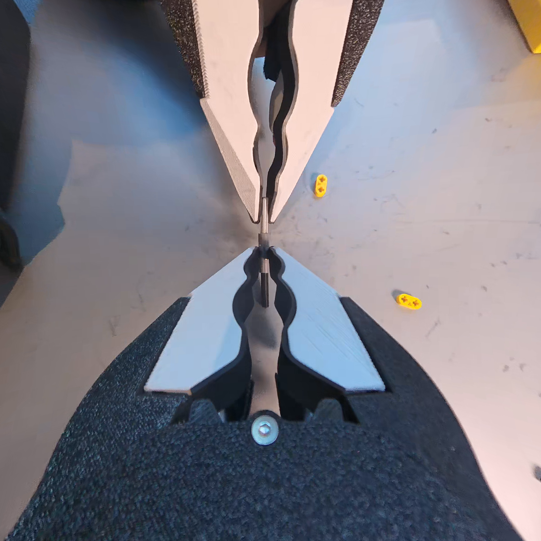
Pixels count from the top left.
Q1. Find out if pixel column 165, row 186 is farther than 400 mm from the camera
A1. No.

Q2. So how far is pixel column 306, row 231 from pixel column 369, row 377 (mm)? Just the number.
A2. 119

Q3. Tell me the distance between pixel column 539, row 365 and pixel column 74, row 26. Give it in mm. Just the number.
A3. 415

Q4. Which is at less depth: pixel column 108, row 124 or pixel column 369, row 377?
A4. pixel column 369, row 377

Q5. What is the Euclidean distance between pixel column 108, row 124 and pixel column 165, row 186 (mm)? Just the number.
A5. 62

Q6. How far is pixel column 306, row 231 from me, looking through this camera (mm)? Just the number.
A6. 171

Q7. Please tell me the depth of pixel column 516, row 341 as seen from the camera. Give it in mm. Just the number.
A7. 170

